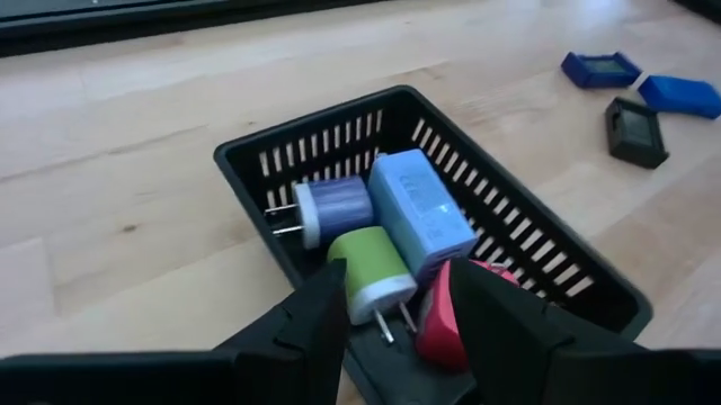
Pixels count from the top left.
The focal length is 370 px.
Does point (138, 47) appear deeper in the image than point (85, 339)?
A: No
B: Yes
B: Yes

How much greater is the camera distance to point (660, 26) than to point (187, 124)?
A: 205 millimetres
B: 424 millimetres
A: 205 millimetres

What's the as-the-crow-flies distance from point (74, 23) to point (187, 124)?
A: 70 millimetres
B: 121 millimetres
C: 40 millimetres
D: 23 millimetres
B: 121 millimetres

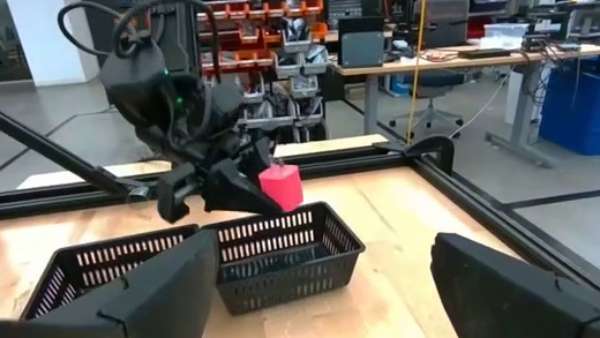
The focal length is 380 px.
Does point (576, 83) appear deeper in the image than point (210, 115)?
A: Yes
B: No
A: Yes

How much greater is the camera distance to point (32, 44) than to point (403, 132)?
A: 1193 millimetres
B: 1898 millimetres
A: 1193 millimetres

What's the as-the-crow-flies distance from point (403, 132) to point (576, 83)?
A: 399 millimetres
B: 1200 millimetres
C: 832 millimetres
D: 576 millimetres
B: 1200 millimetres

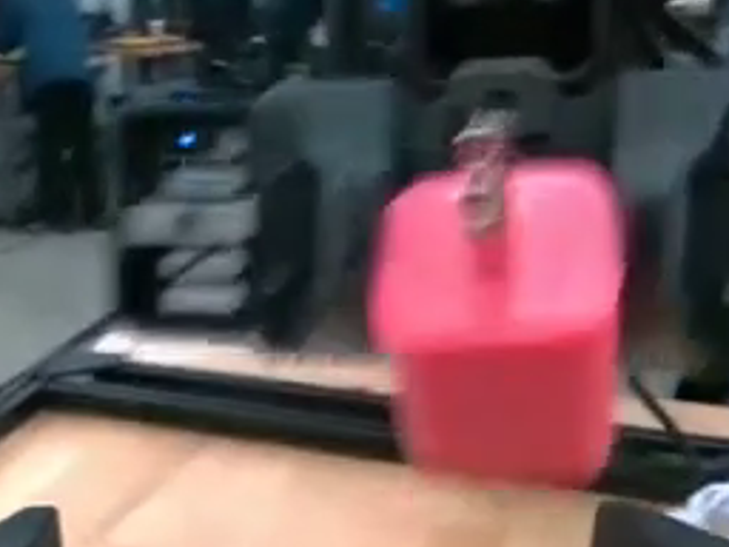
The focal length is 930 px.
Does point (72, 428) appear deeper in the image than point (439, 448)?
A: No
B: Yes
B: Yes

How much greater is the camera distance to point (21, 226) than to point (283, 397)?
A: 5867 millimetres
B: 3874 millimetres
B: 3874 millimetres

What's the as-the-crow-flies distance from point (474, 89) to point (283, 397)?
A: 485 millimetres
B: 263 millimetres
A: 485 millimetres

